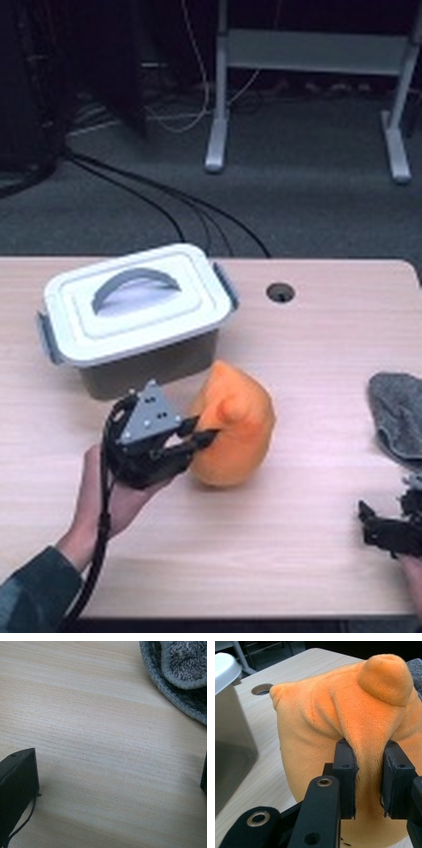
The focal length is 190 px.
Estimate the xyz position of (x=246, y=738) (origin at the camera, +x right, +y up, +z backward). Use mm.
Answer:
(-91, 7, -260)

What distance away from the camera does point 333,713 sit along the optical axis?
9.6 cm

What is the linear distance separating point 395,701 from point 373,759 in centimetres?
3.0

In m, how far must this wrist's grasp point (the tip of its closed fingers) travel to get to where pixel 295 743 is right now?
0.04

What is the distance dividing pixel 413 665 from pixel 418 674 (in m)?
0.05

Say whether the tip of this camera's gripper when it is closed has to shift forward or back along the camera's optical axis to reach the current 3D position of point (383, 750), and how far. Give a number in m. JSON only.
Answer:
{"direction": "back", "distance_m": 0.021}

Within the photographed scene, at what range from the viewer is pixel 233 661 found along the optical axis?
20.4 cm

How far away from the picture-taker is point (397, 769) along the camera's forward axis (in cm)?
7.3

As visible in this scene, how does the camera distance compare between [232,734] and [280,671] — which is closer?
[232,734]

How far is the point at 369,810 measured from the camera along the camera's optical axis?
9.6 cm

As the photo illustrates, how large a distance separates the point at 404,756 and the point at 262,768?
22.9cm

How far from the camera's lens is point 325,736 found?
110mm

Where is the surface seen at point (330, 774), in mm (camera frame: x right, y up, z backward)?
(6, -14, -85)

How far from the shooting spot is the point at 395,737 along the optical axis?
0.10m

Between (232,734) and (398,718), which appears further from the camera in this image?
(232,734)

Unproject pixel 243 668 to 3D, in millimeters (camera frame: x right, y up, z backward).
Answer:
(-722, 754, -1983)

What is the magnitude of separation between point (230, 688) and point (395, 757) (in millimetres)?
193

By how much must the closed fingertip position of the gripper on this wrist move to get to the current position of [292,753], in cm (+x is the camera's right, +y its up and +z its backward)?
(-4.5, 0.1, -1.9)

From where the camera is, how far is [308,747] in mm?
119

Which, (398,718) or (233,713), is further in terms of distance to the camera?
(233,713)

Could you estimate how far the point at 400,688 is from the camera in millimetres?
82

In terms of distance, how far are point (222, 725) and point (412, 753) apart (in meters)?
0.19

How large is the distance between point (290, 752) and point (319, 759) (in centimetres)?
2.2

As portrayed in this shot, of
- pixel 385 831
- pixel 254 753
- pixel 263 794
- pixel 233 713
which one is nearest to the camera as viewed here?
pixel 385 831

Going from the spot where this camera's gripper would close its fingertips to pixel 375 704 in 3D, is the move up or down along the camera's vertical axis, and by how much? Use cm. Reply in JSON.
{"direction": "up", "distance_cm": 2.7}

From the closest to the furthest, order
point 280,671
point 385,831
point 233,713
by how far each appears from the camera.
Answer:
1. point 385,831
2. point 233,713
3. point 280,671

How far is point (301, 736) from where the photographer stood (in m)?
0.12
